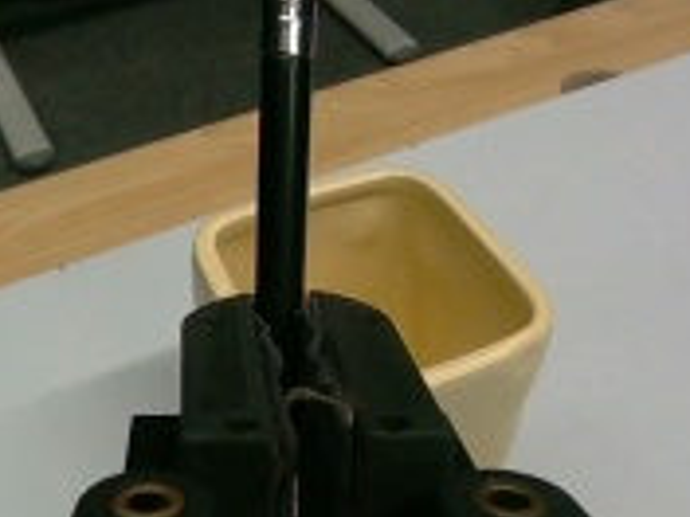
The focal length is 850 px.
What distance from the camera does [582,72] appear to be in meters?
0.578

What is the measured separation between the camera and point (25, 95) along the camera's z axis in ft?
5.389

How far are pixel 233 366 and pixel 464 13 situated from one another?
6.280ft

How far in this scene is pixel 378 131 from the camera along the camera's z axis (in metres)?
0.522

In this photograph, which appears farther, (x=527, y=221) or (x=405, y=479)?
(x=527, y=221)

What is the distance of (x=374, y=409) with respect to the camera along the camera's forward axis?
8.2 centimetres

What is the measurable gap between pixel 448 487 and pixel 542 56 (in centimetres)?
54.8

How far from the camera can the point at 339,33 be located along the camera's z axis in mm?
1838

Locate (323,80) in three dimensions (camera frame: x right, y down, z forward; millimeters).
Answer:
(-49, -342, 1702)

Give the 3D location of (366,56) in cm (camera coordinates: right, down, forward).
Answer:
(3.4, -39.9, 177.5)

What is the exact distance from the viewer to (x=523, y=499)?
0.077 meters

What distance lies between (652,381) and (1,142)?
140.8cm

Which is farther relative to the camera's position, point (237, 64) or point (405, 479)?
point (237, 64)

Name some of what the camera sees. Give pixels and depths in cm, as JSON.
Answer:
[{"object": "cup", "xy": [437, 291], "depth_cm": 28.5}]

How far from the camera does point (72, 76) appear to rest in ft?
5.584

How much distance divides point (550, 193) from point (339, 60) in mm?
1364

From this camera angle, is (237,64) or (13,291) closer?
(13,291)

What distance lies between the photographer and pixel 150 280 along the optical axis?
0.390 meters
